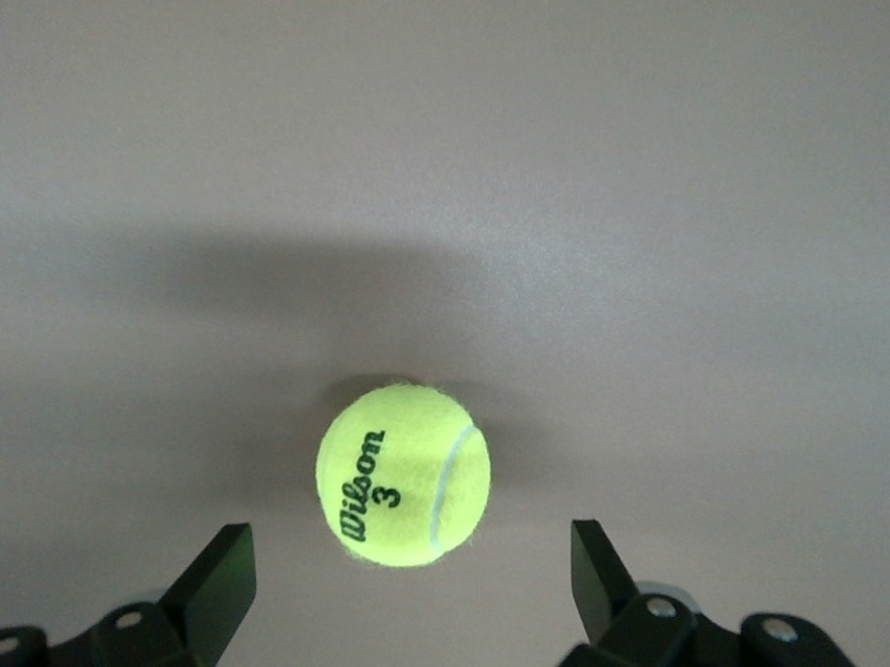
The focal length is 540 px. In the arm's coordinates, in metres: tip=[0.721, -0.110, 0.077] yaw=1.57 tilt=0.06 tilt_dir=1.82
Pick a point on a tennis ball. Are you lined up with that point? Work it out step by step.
Tennis ball: at (403, 466)
Where the gripper would land: (412, 499)
Error right in the picture ≈ -0.003 m
Error up in the picture ≈ 0.012 m
Picture right, in the arm's axes = (cos(yaw), sin(yaw)) = (cos(1.57), sin(1.57)) = (0.001, 1.000)
Picture up, in the arm's axes = (-sin(yaw), cos(yaw)) = (-1.000, 0.001)
Move = error right × picture right + error up × picture up = -0.003 × (0.001, 1.000) + 0.012 × (-1.000, 0.001) = (-0.012, -0.003) m
Goal = tip + move = (0.721, -0.110) + (-0.012, -0.003) = (0.709, -0.113) m
Distance to move = √((-0.012)² + (-0.003)²) = 0.012 m
Lined up (within 0.02 m)? 0.012 < 0.02, so yes
